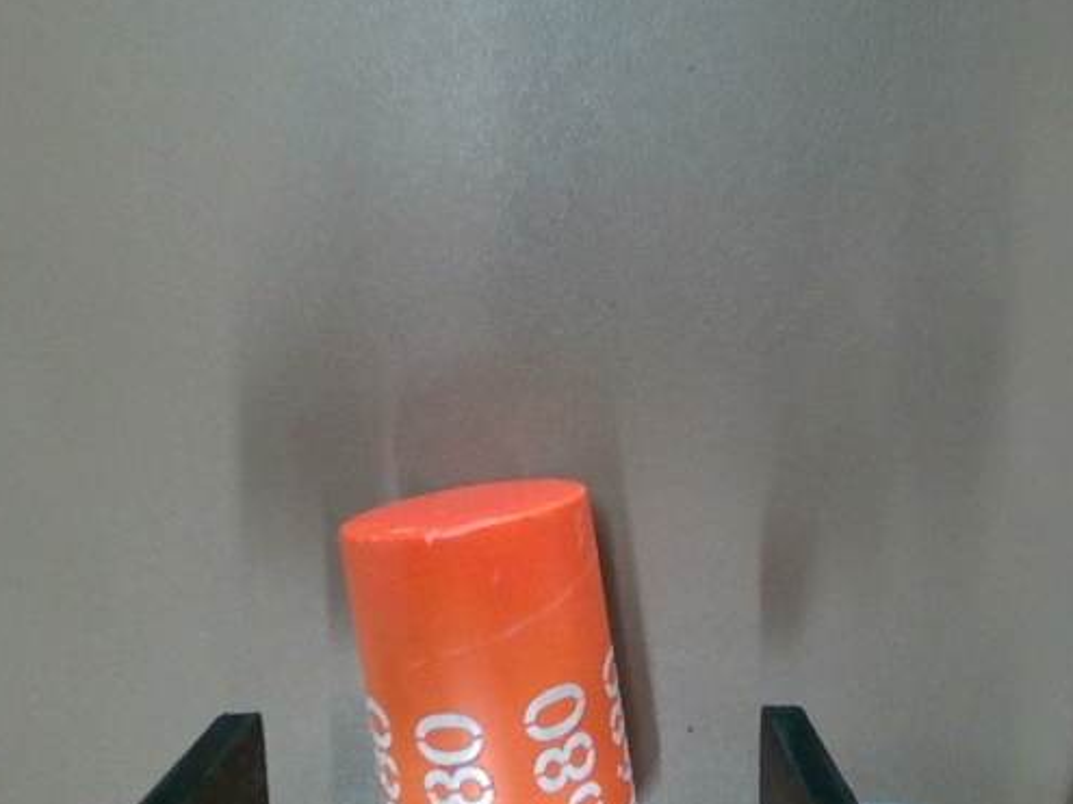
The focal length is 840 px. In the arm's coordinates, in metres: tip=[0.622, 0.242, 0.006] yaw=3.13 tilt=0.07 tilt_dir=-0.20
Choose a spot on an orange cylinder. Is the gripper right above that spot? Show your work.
Orange cylinder: pixel (488, 707)
Where the gripper would land: (517, 730)
Gap right in the image ≈ -0.001 m
Gap up in the image ≈ 0.015 m
Image right, in the arm's axes = (cos(yaw), sin(yaw)) = (cos(3.13), sin(3.13)) = (-1.000, 0.012)
Image up, in the arm's axes = (-sin(yaw), cos(yaw)) = (-0.012, -1.000)
Move = gap right * image right + gap up * image up = -0.001 * (-1.000, 0.012) + 0.015 * (-0.012, -1.000) = (0.001, -0.015) m
New position = tip + move = (0.622, 0.242) + (0.001, -0.015) = (0.623, 0.227) m
Length of the move = sqrt(0.001^2 + (-0.015)^2) = 0.015 m
Lined up (within 0.02 m)? 0.015 < 0.02, so yes
